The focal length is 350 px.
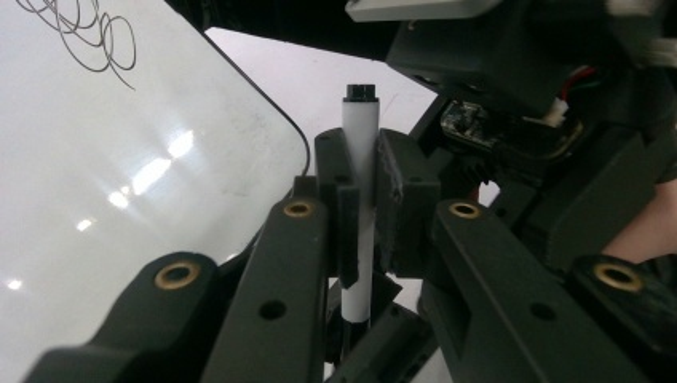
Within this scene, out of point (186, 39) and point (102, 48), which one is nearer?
point (102, 48)

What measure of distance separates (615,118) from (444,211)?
0.209 ft

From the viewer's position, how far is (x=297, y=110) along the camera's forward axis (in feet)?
1.152

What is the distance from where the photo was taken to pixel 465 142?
0.127 meters

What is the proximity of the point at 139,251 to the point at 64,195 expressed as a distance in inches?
1.67

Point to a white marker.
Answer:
(360, 160)

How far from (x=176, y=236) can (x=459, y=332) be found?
0.522 ft

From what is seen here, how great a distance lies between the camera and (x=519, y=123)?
114mm

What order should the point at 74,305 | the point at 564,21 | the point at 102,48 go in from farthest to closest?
the point at 102,48 > the point at 74,305 > the point at 564,21

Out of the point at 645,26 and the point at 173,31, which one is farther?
the point at 173,31

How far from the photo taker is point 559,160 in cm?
10.0

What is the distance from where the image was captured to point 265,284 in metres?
0.058

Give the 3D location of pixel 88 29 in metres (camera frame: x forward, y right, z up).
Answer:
(0.193, -0.140, 0.091)

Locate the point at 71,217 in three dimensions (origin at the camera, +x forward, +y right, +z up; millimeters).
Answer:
(161, -125, -13)

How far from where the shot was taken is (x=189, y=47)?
0.739 feet

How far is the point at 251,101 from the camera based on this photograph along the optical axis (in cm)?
24.0

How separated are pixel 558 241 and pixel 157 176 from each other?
187 mm

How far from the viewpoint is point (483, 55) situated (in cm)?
9.3
